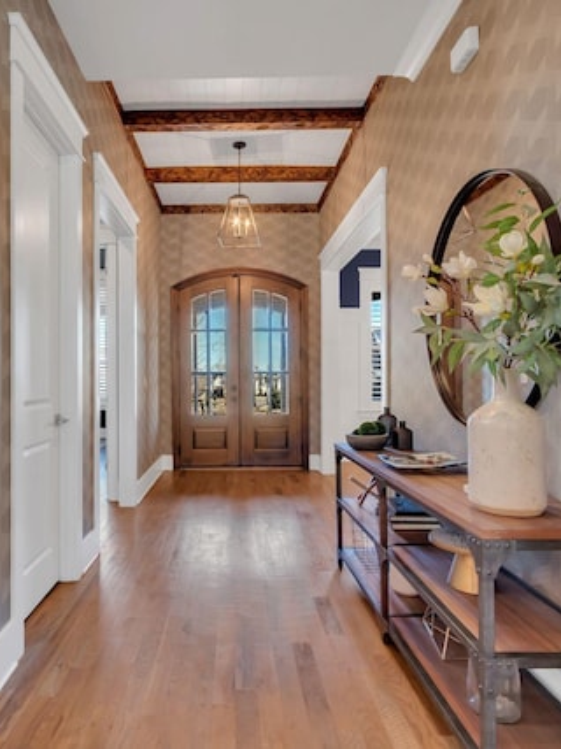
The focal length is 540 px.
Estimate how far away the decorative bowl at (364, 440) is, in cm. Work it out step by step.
Endpoints: (347, 442), (387, 441)
Real size ≈ 22.2 cm
Apparent size = √((387 − 347)² + (442 − 441)²) = 40 px
Depth = focal length × real size / apparent size = 540 × 22.2 / 40 = 299.7 cm
